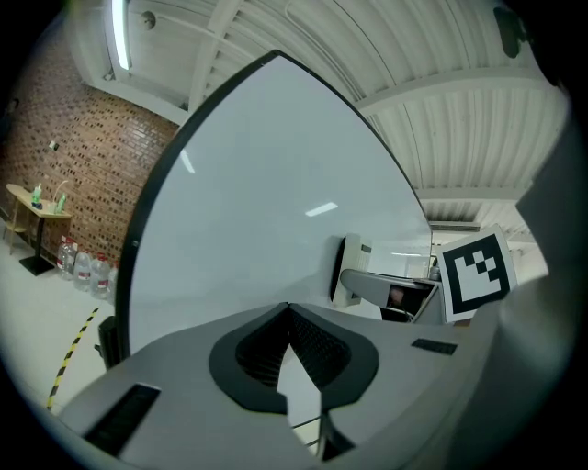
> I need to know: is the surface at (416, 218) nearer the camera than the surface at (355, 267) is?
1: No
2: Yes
1
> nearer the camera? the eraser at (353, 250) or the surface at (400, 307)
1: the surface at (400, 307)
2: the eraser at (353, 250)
1
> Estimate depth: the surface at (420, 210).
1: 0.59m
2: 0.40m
1
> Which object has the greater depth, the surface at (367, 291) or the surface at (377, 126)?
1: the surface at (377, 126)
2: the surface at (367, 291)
1
